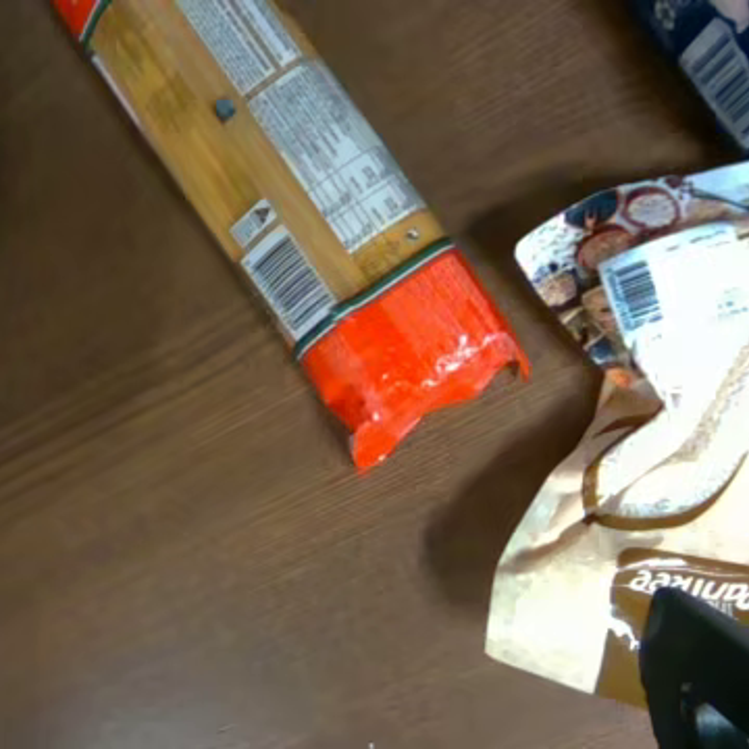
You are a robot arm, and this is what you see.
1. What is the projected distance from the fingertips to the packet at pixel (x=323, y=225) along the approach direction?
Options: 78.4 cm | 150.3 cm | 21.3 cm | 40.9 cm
21.3 cm
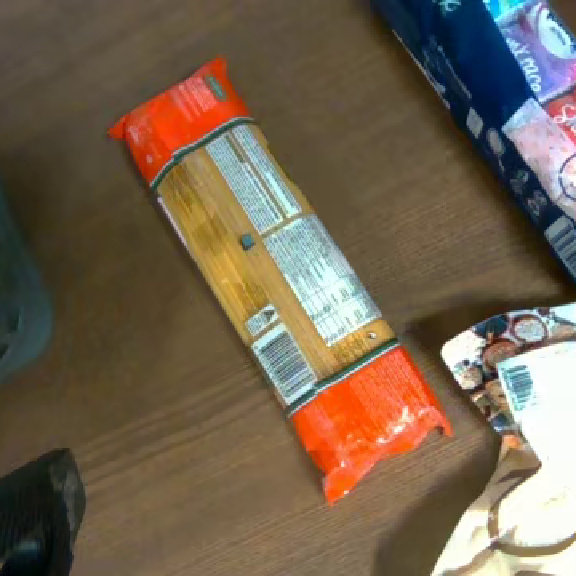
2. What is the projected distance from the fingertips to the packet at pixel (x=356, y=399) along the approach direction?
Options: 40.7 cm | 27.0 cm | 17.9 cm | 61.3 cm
17.9 cm
